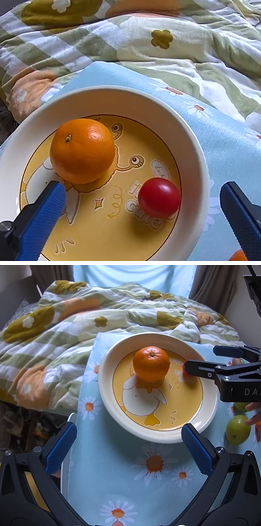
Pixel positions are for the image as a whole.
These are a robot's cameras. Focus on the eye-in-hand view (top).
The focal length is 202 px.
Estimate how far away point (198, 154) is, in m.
0.153
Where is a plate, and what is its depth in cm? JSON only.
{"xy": [201, 167], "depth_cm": 14.8}
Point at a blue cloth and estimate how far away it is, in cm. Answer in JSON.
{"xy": [254, 154], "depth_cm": 18.4}
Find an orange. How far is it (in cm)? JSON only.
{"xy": [83, 150], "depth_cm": 15.0}
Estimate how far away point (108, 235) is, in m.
0.153
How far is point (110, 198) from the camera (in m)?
0.172
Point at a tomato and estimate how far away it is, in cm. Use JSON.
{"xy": [159, 198], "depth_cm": 14.3}
